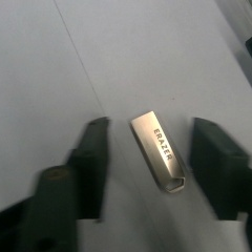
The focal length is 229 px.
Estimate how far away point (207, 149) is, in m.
0.077
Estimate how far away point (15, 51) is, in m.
0.116
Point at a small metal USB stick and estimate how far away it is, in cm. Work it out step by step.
Location: (159, 151)
Edge pixels: (141, 115), (178, 190)
Size in pixels = √((178 − 141)² + (190 − 115)²) = 84 px
Physical size ≈ 3.8 cm
Depth = focal length × physical size / size in pixels = 229 × 3.8 / 84 = 10.4 cm
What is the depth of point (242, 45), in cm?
11.5
